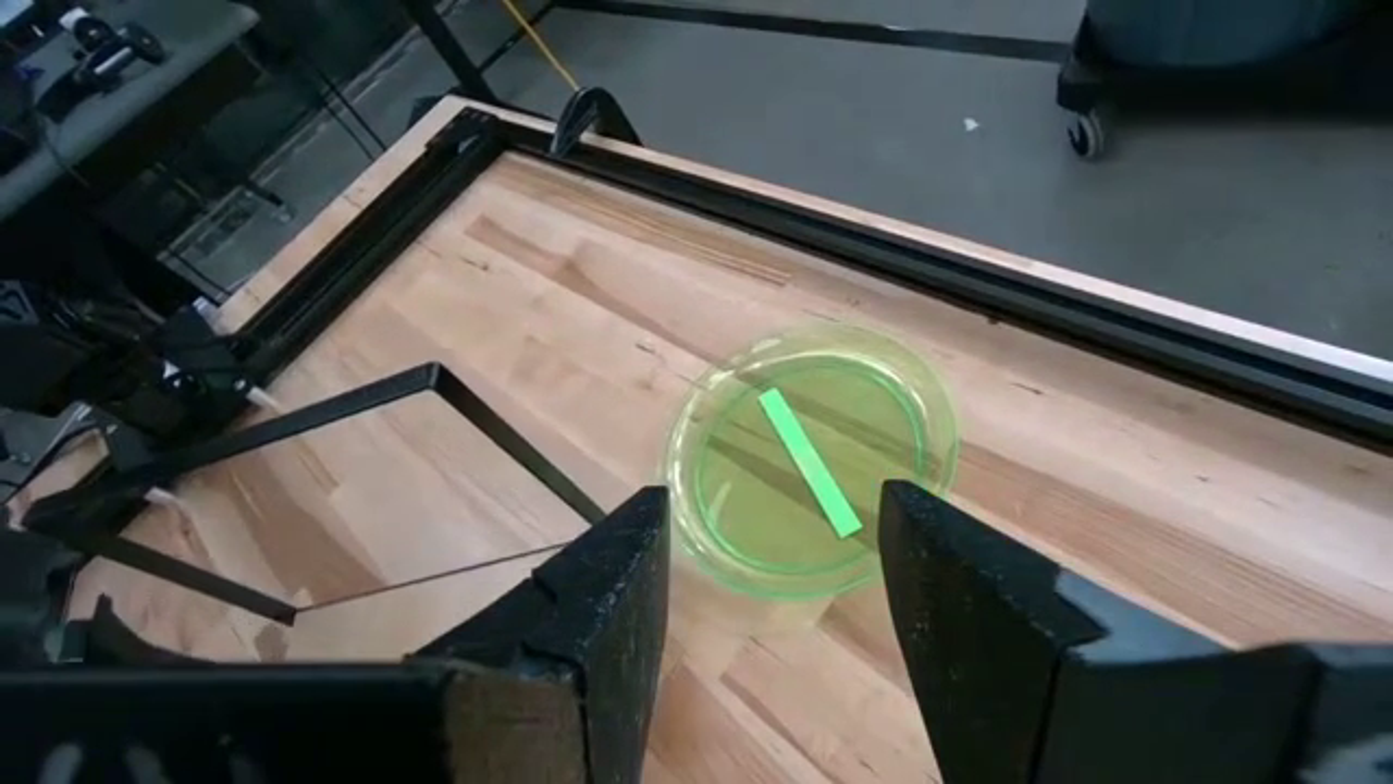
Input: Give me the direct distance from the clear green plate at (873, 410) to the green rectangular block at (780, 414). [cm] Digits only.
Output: 5.2
